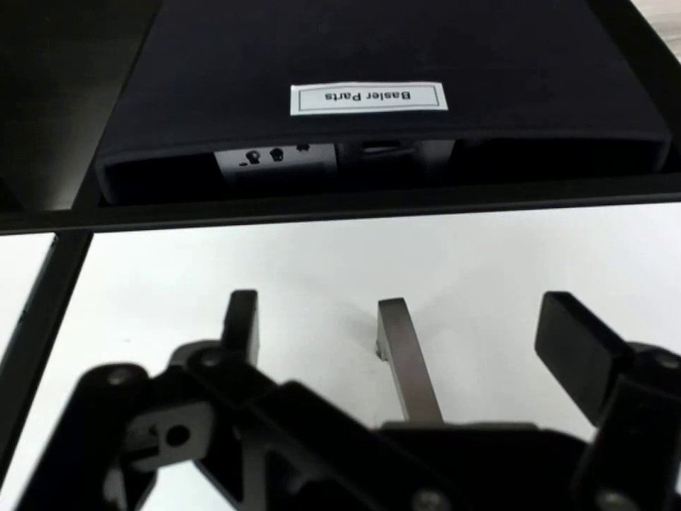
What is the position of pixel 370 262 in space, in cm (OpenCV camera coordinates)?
(1.5, 0.4, 27.4)

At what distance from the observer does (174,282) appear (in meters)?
0.27

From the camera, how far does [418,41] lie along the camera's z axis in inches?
13.67

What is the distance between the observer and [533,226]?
28.5 centimetres

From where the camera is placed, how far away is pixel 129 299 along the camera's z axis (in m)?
0.26

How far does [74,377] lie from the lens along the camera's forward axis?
235 millimetres

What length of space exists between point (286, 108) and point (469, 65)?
0.382ft

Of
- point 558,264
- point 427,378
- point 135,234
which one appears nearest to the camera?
point 427,378

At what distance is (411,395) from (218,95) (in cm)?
21.8

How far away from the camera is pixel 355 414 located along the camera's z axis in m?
0.22

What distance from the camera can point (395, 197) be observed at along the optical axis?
30.0 centimetres

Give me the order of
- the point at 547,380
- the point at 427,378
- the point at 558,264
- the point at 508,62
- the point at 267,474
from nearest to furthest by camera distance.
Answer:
the point at 267,474 < the point at 427,378 < the point at 547,380 < the point at 558,264 < the point at 508,62

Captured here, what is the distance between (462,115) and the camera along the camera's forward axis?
29.6 centimetres

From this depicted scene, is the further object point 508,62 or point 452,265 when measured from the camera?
point 508,62

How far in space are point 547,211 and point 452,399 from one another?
12.6cm

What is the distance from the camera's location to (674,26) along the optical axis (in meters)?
1.65

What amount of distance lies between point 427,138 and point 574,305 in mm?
161

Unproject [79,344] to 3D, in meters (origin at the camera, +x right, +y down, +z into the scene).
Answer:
(-0.128, 0.044, 0.247)

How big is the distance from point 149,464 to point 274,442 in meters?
0.04

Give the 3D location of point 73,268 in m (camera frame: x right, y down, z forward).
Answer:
(-0.147, 0.007, 0.278)

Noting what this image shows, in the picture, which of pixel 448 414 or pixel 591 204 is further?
pixel 591 204

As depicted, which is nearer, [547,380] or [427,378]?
[427,378]

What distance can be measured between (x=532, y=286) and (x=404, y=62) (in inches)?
6.31
